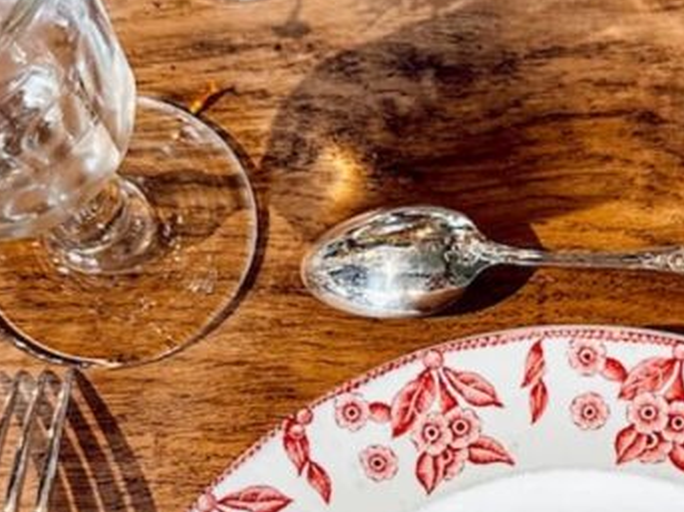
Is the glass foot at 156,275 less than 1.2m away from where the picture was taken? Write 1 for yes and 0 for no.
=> 1
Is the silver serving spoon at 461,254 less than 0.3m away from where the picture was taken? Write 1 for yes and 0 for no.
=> 0
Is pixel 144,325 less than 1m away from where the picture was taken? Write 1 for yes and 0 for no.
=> 1
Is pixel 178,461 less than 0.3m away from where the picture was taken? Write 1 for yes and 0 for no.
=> 0
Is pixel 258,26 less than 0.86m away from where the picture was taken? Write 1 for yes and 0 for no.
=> 1
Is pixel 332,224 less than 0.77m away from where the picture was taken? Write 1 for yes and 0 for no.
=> 1
